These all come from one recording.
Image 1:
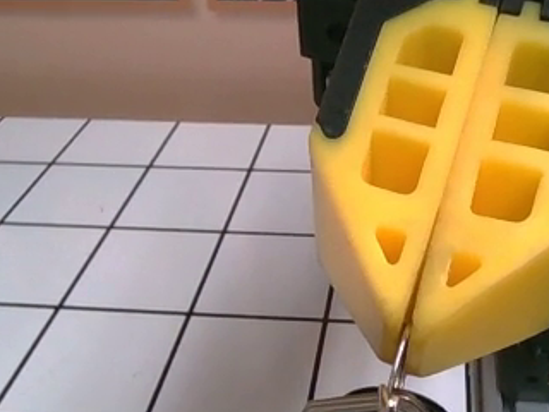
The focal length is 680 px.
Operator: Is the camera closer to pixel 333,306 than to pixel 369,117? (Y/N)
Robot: N
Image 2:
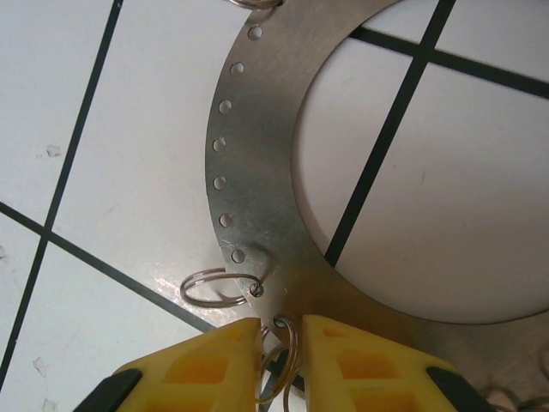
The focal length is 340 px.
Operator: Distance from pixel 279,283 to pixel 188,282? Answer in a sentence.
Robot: They're about 3.1 centimeters apart.
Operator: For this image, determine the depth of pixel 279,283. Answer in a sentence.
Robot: I'd say 10.3 centimeters.
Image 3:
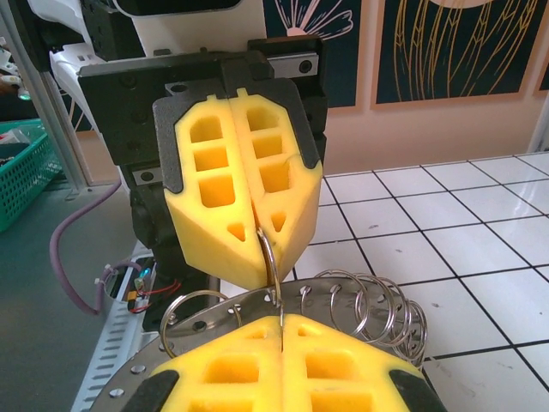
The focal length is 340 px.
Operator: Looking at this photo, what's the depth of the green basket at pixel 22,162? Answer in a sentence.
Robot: It's 59.7 centimeters away.
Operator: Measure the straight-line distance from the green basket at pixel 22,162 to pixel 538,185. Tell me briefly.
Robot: Close to 91.6 centimeters.
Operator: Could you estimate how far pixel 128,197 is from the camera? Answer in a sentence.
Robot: It's roughly 64.6 centimeters from the lens.
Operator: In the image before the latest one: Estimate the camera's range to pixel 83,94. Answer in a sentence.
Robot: That's 12.0 centimeters.
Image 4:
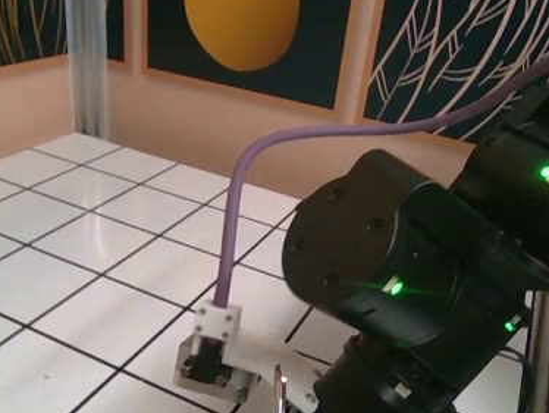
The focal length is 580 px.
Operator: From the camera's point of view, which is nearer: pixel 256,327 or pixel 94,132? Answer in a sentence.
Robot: Pixel 256,327 is in front.
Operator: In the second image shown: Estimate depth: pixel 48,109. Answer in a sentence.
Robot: Its depth is about 12.5 centimeters.
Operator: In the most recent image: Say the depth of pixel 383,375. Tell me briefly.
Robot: 25.8 centimeters.
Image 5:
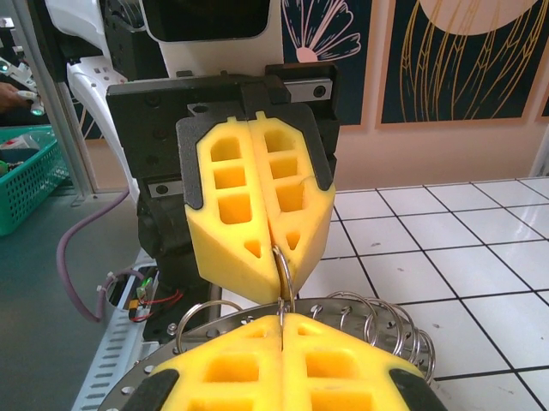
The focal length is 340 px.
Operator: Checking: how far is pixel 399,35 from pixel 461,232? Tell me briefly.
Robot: 37.4 centimeters or so.
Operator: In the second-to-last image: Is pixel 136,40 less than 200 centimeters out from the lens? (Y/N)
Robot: Y
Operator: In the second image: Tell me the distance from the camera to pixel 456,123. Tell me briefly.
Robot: About 8.8 centimeters from the camera.
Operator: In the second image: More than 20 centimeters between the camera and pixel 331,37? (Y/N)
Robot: N
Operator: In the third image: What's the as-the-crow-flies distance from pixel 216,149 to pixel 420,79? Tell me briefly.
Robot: approx 68.4 centimeters
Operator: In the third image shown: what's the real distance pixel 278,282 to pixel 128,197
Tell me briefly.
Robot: About 61.4 centimeters.
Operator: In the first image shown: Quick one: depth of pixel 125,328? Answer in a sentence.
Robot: It's roughly 49.8 centimeters from the lens.
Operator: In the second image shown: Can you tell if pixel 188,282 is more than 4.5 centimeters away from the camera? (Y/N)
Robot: Y
